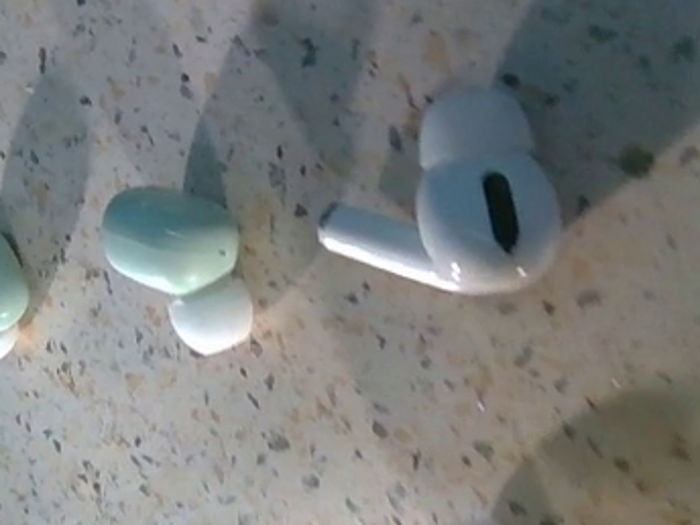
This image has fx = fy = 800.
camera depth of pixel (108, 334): 14.6cm
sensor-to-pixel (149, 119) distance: 12.8cm
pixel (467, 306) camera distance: 10.0cm
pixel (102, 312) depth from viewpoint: 14.6cm
